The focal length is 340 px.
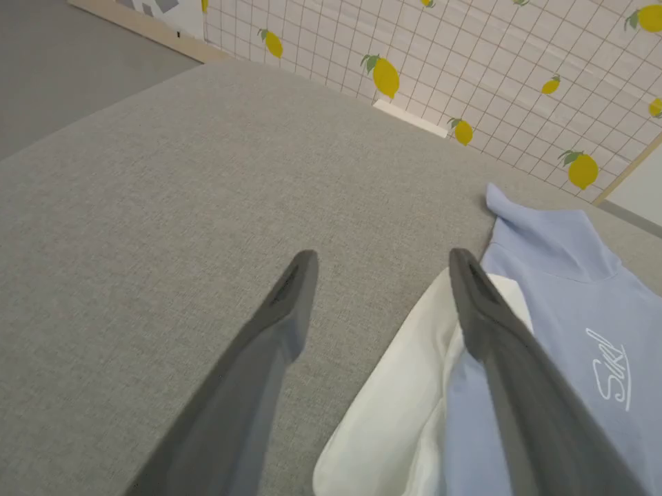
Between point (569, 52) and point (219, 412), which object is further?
point (569, 52)

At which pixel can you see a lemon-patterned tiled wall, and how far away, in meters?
[483, 61], 0.739 meters

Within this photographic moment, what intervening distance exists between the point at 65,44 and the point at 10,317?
120.2 cm

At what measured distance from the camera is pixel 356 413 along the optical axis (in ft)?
0.656

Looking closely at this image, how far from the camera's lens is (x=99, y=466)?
0.570 feet

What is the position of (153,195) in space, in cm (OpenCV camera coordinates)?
(-13.6, -4.1, 27.4)

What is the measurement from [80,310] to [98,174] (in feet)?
0.395

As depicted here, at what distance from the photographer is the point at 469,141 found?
877 mm

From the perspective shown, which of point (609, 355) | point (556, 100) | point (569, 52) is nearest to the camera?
point (609, 355)

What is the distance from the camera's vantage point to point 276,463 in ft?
0.602

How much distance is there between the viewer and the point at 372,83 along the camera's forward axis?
0.887 m

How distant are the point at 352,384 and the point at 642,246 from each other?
1.348 feet

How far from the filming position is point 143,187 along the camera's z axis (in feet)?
0.909

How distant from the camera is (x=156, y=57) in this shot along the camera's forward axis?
1.064 metres

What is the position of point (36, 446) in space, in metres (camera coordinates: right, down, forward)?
(-0.144, 0.097, 0.175)

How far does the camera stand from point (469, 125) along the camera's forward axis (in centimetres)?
85.3

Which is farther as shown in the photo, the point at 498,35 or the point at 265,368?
the point at 498,35

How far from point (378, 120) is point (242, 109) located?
164 millimetres
